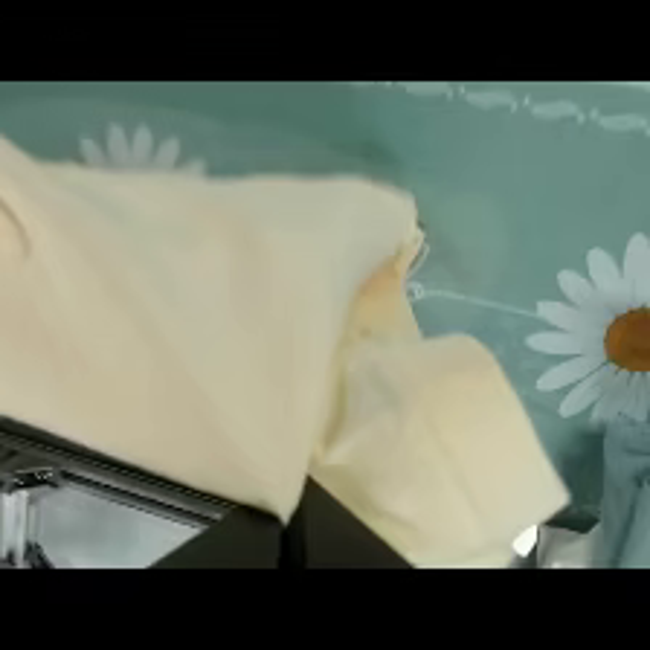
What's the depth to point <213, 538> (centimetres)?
Roughly 14.5 cm
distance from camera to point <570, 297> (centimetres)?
Roughly 38.7 cm
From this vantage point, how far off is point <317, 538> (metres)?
Roughly 0.148 m
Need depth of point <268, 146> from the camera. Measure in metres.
Roughly 0.409 m
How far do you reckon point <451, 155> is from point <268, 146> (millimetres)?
Roughly 110 mm
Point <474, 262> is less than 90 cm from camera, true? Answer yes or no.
Yes
